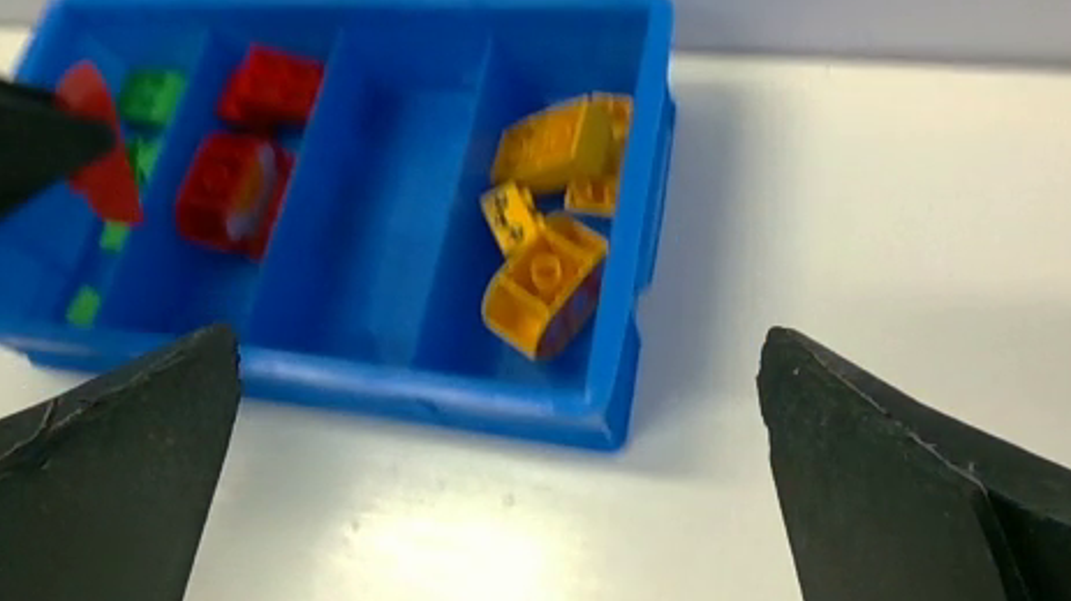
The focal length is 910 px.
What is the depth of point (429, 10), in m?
0.443
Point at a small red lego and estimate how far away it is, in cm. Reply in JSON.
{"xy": [227, 204], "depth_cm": 46.3}
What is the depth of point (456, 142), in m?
0.496
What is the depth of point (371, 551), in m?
0.417
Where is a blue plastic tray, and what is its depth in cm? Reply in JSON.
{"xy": [357, 308], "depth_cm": 46.8}
